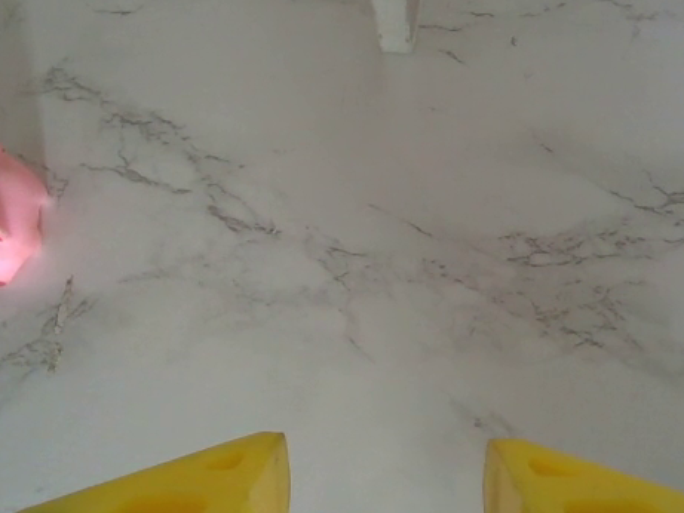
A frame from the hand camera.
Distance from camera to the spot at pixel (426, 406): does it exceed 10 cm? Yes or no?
Yes
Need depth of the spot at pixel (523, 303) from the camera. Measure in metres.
Approx. 0.191 m
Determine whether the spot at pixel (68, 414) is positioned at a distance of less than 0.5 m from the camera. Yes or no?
Yes
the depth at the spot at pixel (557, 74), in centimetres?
Approx. 21.0 cm
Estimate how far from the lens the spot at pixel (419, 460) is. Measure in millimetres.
Approx. 184 mm
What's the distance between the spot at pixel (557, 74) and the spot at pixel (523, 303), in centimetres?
Approx. 8.8 cm
